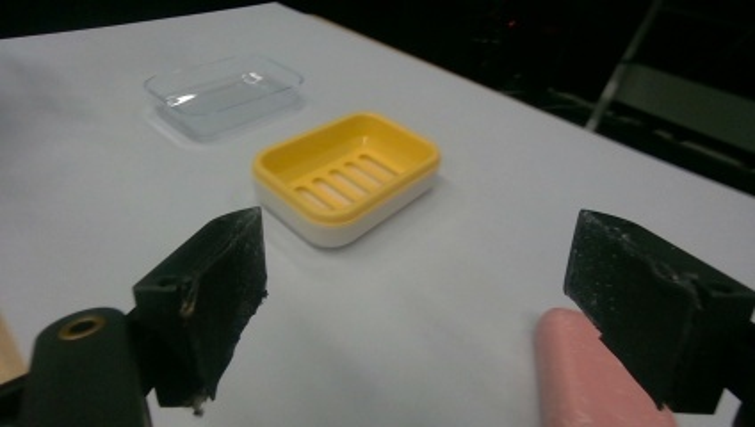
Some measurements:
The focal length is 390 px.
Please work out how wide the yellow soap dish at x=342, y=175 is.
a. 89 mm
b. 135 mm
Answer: b
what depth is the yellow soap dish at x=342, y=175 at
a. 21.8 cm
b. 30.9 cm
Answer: b
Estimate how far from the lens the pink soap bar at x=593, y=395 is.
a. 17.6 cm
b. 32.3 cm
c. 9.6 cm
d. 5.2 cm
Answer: a
